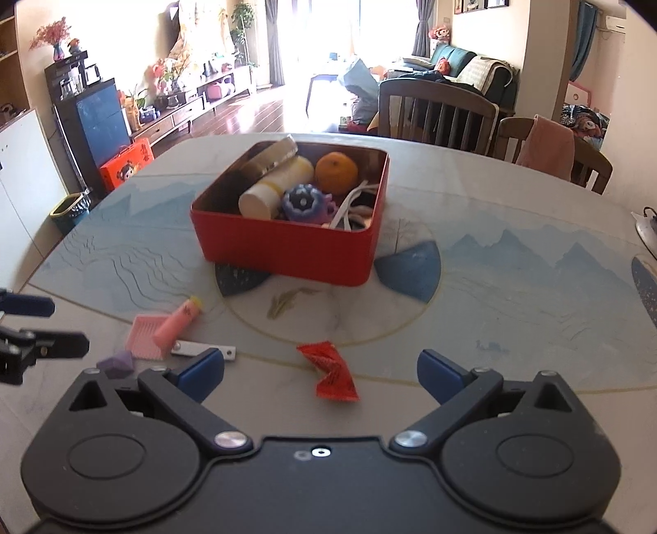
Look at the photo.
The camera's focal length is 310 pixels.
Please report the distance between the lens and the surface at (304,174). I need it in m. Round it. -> 0.35 m from the camera.
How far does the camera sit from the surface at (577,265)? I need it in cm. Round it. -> Close to 30 cm.
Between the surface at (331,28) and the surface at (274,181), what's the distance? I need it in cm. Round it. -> Somewhere around 465 cm.
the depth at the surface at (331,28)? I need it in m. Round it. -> The depth is 3.32 m.
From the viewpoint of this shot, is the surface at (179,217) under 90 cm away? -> yes
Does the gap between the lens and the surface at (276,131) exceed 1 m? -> yes
